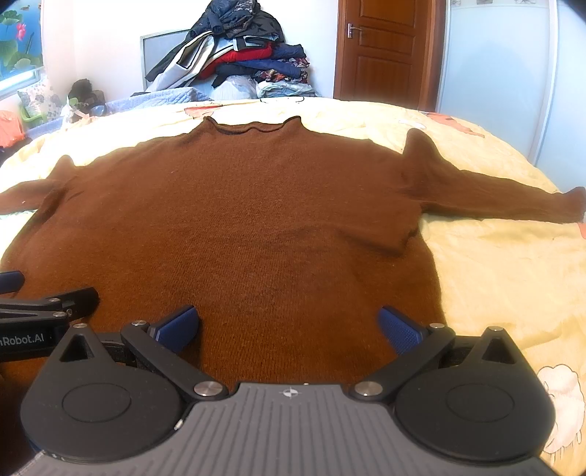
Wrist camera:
Input: Between point (313,28) and point (232,330), which is nearer the lens?
Output: point (232,330)
Input: Point (497,297) is less than 100 mm from camera, true? Return a boolean.
Output: false
Input: At what distance from the camera does point (217,197) appear?
Output: around 235 mm
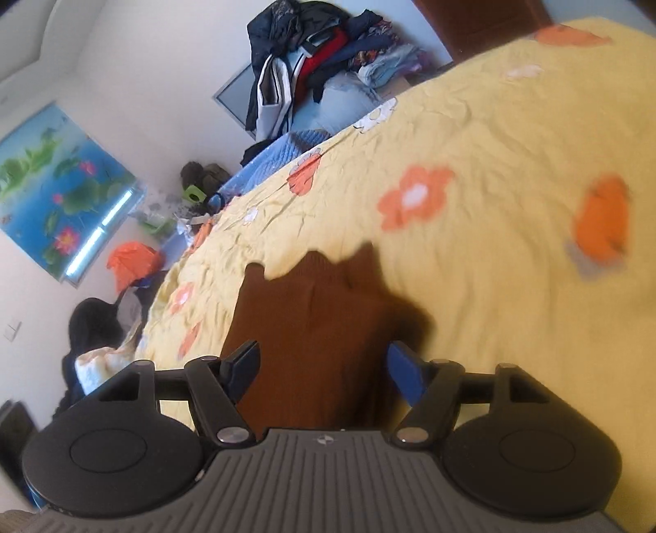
Input: Between point (151,90) and point (579,295), which is nearer the lens?
Output: point (579,295)
Input: Point (186,164) is less than 4000 mm from camera, true? Return a boolean.
Output: true
Input: At what distance from the camera does point (208,152) appear?
Output: around 2653 mm
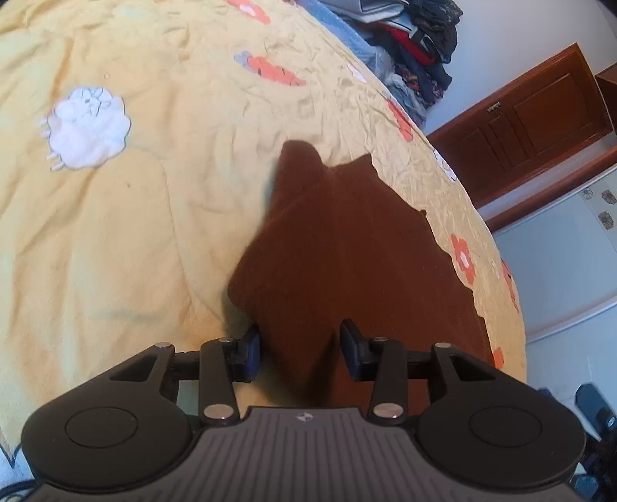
Input: Between point (228,251) and point (474,167), which is nearer the lens?
Output: point (228,251)
Input: Point (410,37) is less than 800 mm from camera, true? Return a boolean.
Output: false
Input: At what distance from the camera does point (454,60) appear?
Output: around 1621 mm
